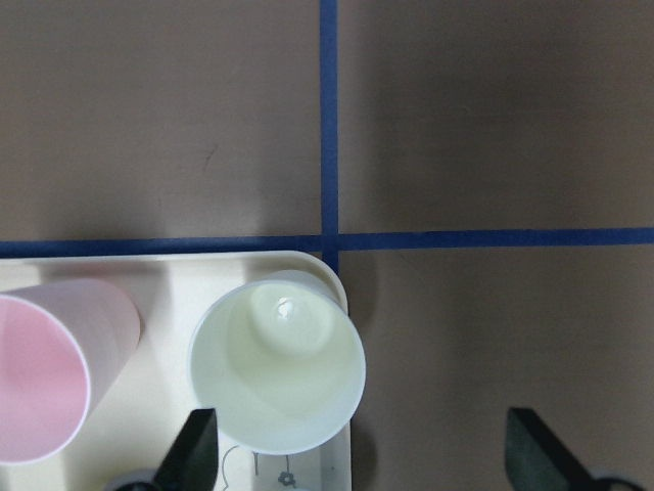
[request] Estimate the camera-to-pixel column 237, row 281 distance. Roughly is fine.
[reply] 28 cm
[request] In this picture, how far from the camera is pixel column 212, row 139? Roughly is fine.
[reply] 27 cm
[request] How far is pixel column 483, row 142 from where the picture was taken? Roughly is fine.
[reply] 27 cm
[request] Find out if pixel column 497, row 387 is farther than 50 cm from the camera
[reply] no
